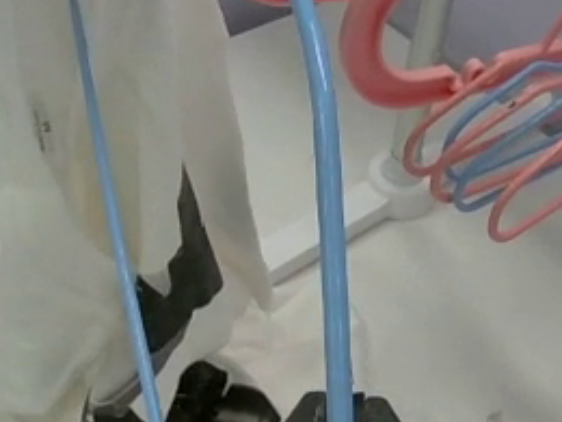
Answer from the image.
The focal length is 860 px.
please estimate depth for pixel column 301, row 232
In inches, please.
25.5 inches
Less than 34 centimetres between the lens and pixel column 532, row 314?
no
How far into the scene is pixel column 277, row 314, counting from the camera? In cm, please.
61.6 centimetres
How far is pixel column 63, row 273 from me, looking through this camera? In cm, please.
38.4 centimetres
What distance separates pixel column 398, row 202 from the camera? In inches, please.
26.7 inches
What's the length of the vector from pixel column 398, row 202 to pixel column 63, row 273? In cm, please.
35.1 centimetres
